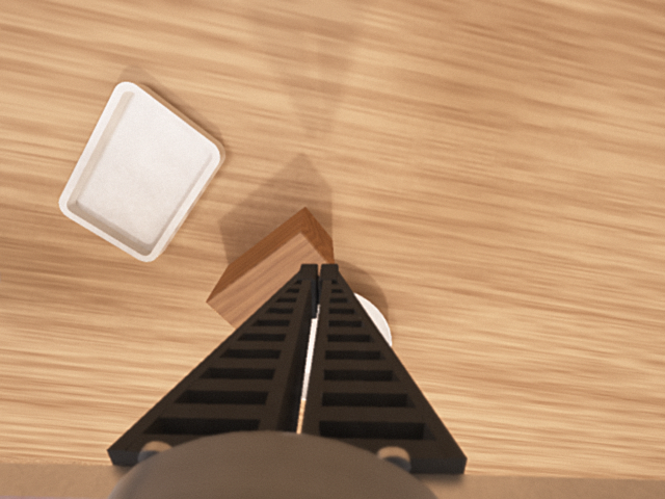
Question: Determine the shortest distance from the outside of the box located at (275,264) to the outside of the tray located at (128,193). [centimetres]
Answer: 4 cm

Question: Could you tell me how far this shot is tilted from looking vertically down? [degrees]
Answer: 23 deg

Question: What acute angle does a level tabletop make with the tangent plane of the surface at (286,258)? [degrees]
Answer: 0 deg

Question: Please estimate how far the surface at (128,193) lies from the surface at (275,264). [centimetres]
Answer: 11 cm

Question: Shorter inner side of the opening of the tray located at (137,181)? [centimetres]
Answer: 6 cm

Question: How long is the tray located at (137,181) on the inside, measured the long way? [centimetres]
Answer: 9 cm

